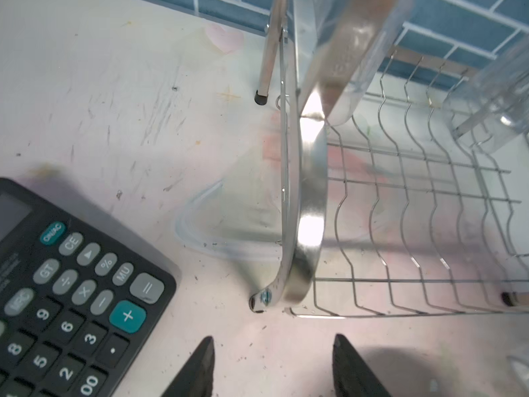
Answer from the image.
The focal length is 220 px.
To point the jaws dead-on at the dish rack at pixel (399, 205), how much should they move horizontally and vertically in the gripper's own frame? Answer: 16.2 cm to the right / 2.8 cm down
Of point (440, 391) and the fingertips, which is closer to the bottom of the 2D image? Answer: point (440, 391)
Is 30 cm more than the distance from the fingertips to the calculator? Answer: yes
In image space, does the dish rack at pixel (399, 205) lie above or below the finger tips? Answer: above
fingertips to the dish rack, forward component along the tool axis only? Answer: 19.2 cm
